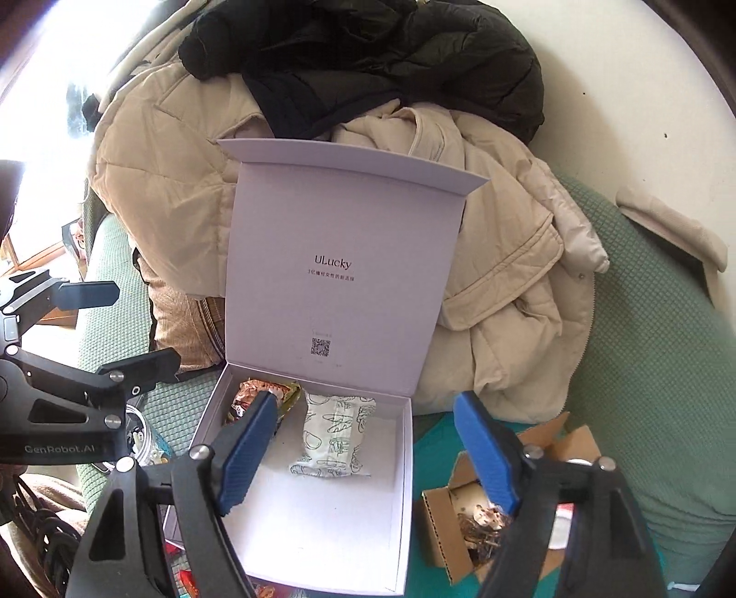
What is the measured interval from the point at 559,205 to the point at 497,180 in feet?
0.28

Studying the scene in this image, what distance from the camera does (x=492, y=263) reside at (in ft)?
1.07

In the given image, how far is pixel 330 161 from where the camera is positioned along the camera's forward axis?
8.55 inches

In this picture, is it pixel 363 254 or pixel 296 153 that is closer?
pixel 296 153

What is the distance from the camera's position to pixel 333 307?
10.93 inches

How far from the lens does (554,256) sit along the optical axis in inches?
11.40

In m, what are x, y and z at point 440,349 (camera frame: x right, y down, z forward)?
(0.085, 0.036, 0.311)

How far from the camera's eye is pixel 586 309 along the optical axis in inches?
12.43

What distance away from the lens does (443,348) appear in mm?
312

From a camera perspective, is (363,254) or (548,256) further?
(548,256)

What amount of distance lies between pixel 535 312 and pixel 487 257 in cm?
9.5

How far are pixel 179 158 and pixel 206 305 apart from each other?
0.19 meters

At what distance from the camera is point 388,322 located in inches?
11.08

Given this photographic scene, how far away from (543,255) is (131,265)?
0.76m

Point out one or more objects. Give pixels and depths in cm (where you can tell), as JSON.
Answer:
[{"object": "cardboard box", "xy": [464, 519], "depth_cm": 18.6}, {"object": "white box", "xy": [404, 459], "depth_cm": 27.1}, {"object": "red-and-gold snack packet", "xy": [246, 396]}]

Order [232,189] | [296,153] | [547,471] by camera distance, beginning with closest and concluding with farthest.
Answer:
1. [547,471]
2. [296,153]
3. [232,189]

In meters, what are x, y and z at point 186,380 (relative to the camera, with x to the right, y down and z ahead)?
(-0.249, 0.087, 0.330)

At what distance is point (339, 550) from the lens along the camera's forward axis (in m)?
0.22
